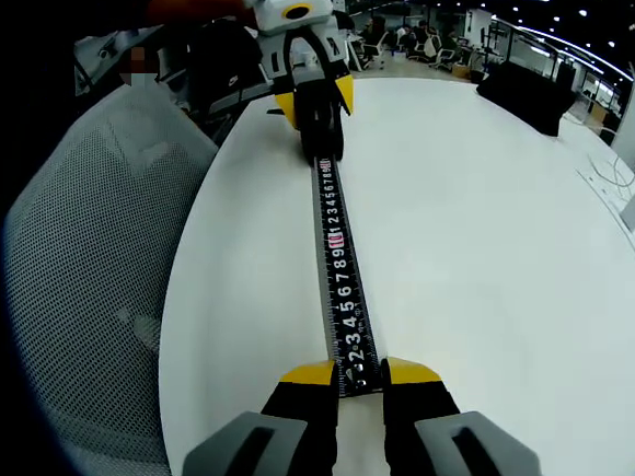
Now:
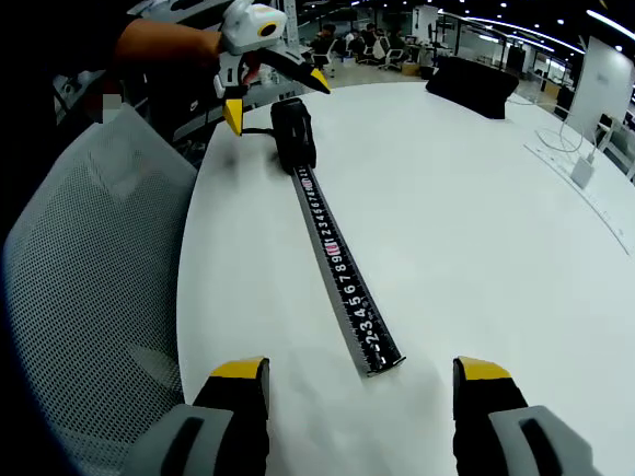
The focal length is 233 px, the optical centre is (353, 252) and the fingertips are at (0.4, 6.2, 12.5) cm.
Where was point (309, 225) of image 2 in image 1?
[316, 213]
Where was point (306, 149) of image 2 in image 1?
[331, 136]
